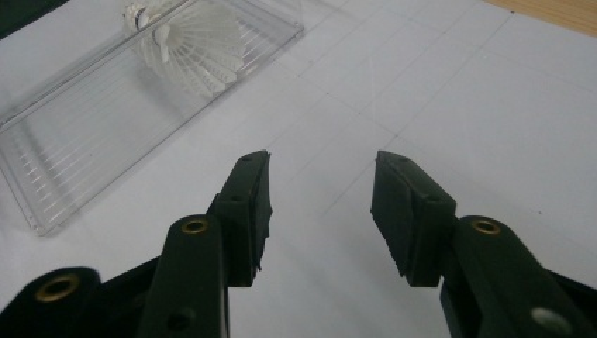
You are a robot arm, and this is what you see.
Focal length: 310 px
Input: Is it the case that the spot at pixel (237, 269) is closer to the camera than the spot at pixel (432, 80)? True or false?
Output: true
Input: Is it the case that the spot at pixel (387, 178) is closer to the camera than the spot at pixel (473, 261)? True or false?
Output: false
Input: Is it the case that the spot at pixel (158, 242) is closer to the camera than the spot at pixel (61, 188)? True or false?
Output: true
